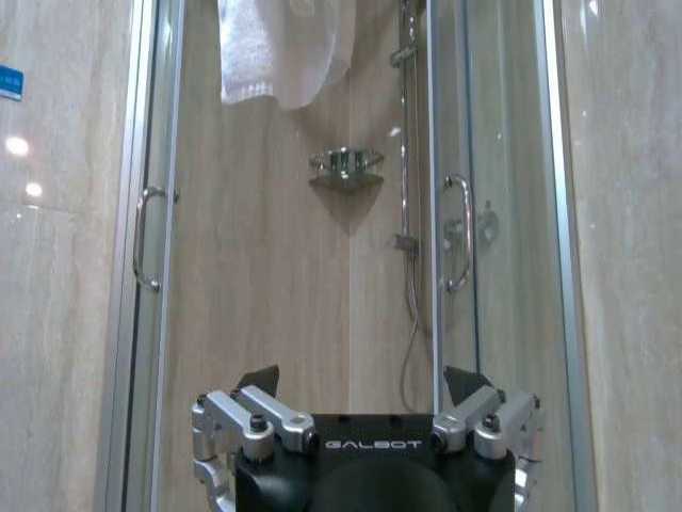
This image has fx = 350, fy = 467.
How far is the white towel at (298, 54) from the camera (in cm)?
54.4
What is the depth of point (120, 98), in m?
1.095
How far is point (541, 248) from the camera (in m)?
0.920
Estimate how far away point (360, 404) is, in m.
1.435
